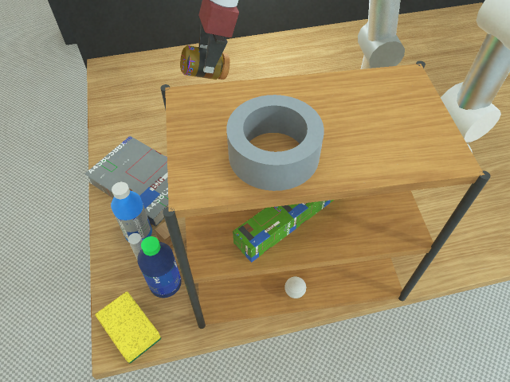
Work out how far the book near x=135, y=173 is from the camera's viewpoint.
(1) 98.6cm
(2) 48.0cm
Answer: 1
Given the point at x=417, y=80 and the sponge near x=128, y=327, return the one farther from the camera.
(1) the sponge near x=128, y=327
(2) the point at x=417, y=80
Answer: 1
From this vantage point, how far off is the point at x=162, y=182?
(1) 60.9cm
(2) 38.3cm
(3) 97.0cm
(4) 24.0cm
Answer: 3
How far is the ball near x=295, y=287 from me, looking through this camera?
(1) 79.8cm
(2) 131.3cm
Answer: 1
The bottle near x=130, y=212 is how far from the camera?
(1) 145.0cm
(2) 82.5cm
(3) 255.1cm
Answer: 2
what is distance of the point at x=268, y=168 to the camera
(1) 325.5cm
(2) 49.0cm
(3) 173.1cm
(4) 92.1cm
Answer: 2
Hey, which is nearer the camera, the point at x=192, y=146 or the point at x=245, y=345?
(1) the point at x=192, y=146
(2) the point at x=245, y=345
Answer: 1
